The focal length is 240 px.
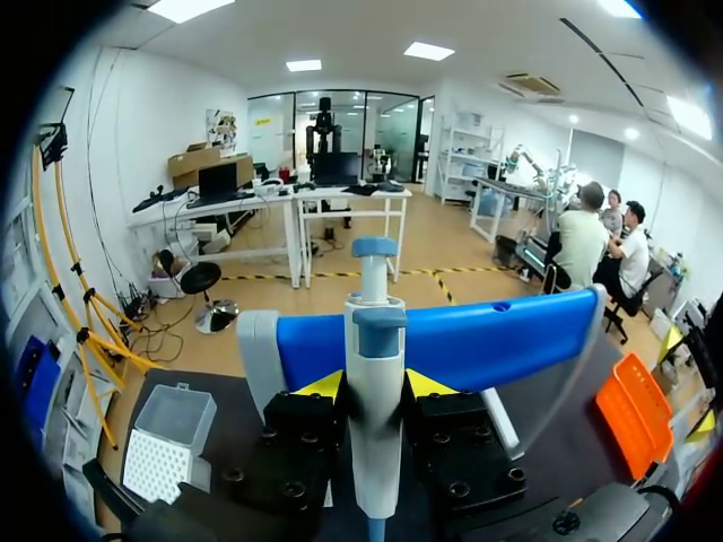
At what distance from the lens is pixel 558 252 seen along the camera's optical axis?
50.86 inches

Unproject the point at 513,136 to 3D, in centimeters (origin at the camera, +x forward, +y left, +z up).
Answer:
(366.9, -293.9, 306.3)

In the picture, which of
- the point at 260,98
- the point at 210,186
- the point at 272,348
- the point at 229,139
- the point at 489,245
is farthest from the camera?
the point at 260,98

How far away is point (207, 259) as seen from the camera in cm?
186.7

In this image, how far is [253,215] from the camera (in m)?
3.302

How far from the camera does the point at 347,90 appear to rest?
4.079 meters

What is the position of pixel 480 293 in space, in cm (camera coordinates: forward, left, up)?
(192.5, -93.4, -9.0)

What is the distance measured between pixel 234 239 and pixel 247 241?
221mm

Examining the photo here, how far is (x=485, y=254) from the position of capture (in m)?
2.533

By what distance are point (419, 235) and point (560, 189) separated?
2.009 meters

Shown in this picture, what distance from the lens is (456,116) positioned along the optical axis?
3.409 metres

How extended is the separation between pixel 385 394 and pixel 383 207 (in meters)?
3.778

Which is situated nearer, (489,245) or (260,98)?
(489,245)

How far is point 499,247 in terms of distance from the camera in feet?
7.525

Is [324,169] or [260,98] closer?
[324,169]

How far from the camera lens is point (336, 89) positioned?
4021 mm

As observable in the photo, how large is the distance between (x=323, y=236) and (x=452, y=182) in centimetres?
275.1

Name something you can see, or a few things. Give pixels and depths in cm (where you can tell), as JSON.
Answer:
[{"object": "blue pipette stand", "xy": [476, 344], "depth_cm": 13.8}, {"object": "white tip box", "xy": [167, 443]}]
